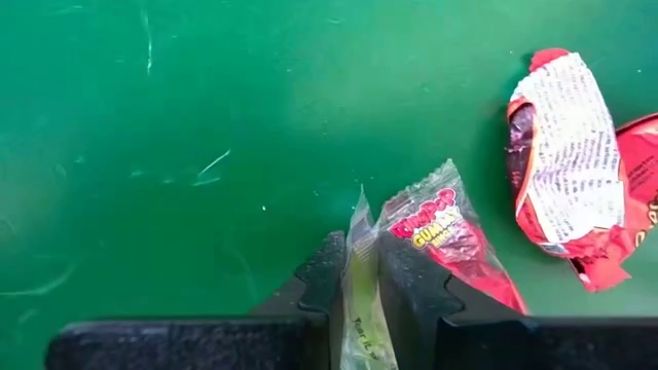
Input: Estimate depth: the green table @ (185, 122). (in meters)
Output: 0.088m
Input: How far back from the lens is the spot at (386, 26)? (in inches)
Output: 3.8in
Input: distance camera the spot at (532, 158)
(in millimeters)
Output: 108mm
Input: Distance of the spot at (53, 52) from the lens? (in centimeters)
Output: 7.7cm
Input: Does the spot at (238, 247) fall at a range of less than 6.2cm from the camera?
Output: no
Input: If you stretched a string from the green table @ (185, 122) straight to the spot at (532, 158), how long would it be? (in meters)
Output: 0.106m
